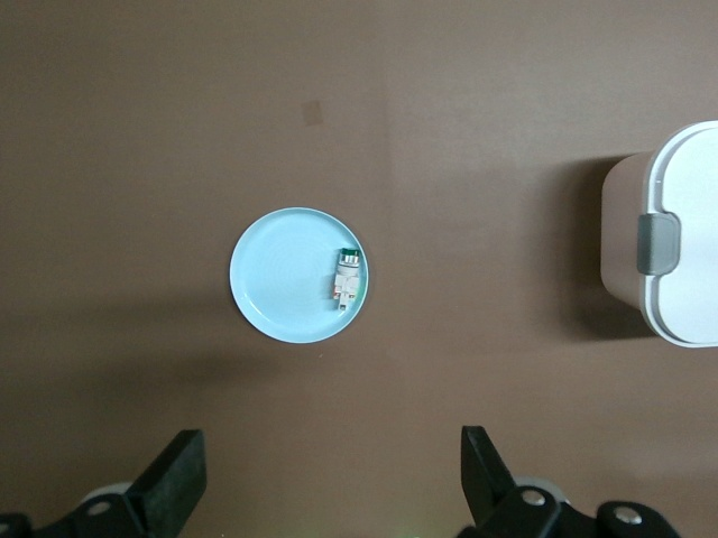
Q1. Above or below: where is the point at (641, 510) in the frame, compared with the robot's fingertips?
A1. Below.

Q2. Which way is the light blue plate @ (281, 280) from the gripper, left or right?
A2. Left.

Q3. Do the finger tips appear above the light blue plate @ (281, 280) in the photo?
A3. No.

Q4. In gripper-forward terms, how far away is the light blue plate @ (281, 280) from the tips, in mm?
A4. 433 mm.

